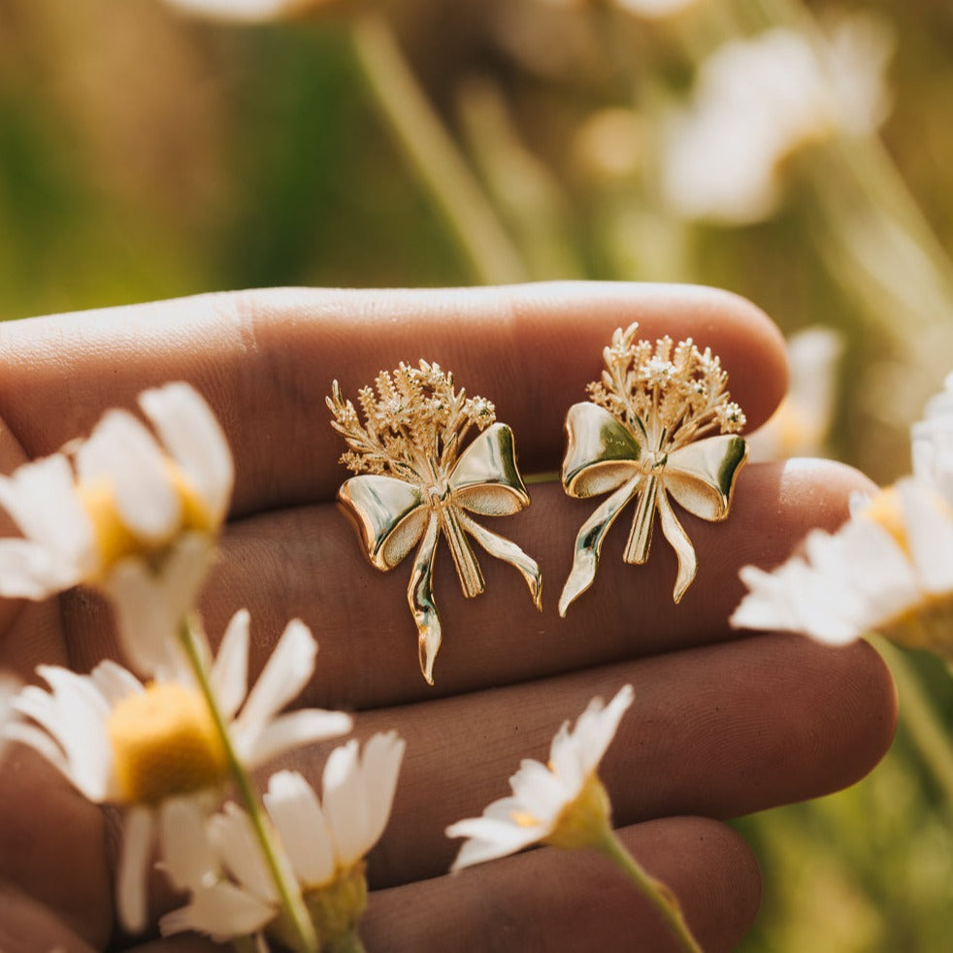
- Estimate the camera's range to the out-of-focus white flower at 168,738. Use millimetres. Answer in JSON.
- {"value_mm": 121}
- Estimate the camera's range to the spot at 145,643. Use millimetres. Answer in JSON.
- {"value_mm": 113}
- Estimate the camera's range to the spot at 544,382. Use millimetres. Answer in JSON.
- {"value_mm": 167}
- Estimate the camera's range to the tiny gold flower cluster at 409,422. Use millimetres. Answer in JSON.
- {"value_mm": 164}
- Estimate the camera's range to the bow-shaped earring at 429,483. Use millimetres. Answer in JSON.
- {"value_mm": 166}
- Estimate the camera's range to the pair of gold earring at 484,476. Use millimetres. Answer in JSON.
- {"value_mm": 164}
